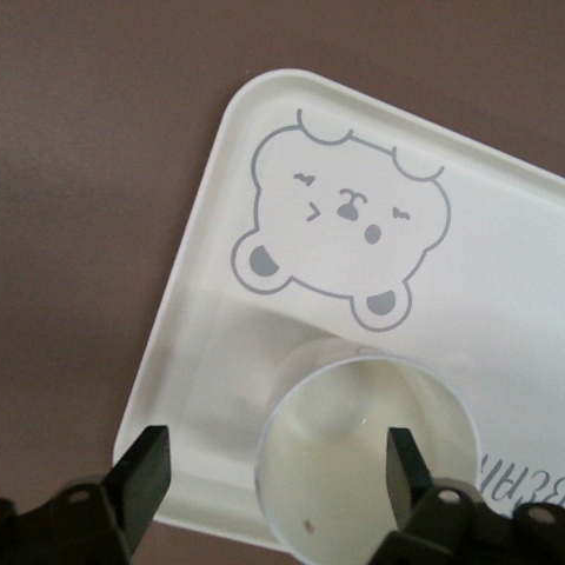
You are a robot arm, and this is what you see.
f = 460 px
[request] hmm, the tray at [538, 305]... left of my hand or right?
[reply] Right
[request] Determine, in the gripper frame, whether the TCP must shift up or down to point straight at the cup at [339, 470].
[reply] Down
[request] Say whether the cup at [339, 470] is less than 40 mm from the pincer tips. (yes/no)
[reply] No
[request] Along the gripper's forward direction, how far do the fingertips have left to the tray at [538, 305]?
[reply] About 0.082 m
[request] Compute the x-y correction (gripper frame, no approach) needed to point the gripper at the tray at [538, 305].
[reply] Right 0.134 m, then up 0.046 m
